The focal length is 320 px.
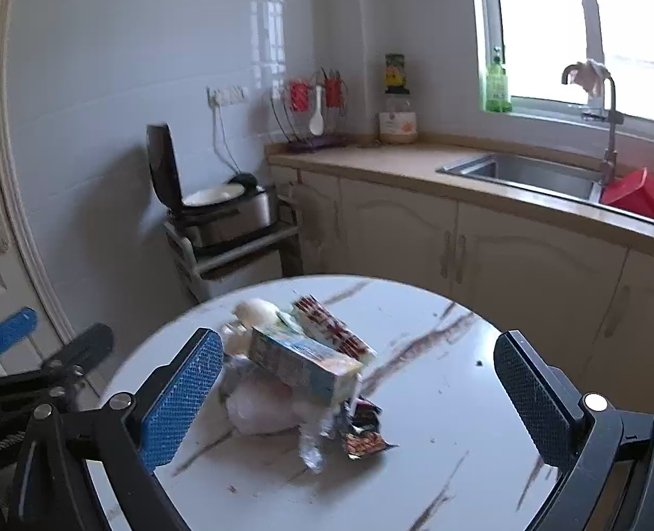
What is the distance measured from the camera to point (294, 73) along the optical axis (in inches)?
45.55

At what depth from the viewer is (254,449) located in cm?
28.2

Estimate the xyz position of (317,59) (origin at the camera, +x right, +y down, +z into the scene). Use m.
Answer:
(-0.059, -0.885, 1.191)

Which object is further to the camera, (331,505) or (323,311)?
(323,311)

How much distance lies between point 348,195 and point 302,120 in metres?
0.42

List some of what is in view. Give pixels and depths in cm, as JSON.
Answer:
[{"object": "carton", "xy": [307, 367], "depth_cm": 28.5}, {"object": "dark snack wrapper", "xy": [365, 438], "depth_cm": 26.4}, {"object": "sink", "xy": [522, 172], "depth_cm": 91.0}, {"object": "red-patterned box", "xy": [333, 330], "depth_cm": 37.8}]

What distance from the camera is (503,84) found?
35.87 inches

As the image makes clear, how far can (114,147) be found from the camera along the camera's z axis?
0.84 metres

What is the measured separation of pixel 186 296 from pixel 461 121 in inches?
49.64

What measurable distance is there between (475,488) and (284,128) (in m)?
1.27

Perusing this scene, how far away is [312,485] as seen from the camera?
24.4 centimetres

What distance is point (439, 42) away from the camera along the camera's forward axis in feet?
3.22

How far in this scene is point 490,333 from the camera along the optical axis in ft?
1.25

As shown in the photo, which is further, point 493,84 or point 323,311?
point 493,84

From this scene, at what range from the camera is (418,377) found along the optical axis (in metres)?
0.34

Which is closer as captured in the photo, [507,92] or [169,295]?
[507,92]

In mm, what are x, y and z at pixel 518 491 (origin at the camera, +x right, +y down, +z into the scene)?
(161, 207, 195)

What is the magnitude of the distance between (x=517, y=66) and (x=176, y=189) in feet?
4.13
